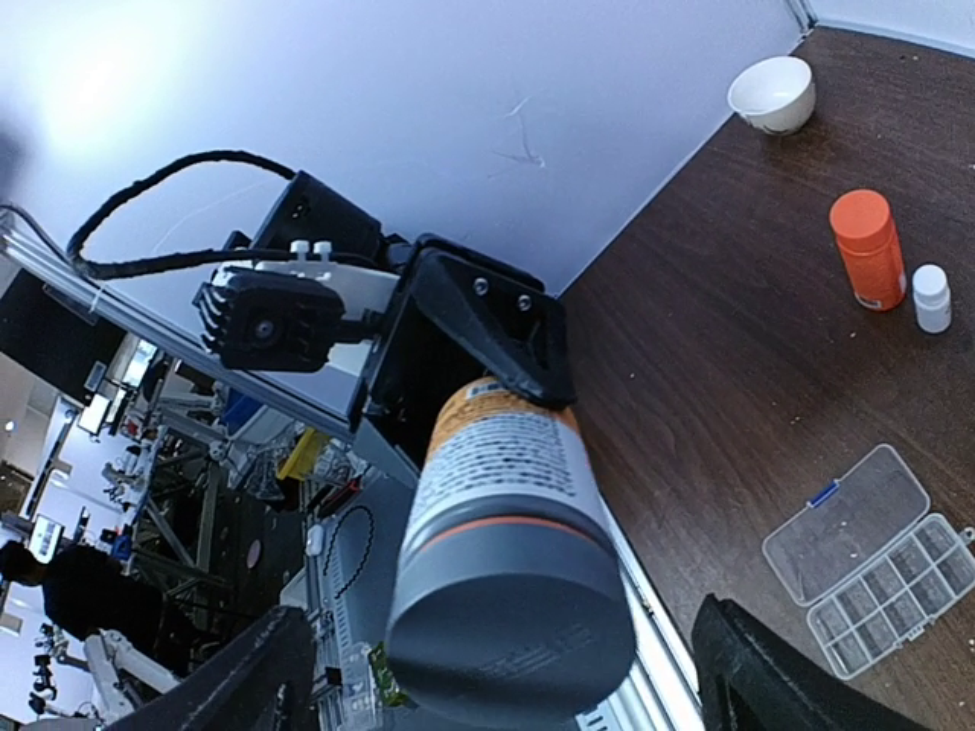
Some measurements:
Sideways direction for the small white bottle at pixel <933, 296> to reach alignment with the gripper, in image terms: left.
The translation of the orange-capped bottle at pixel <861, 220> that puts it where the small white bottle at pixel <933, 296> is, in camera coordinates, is 2.3 inches right, 2.3 inches down and 0.8 inches back.
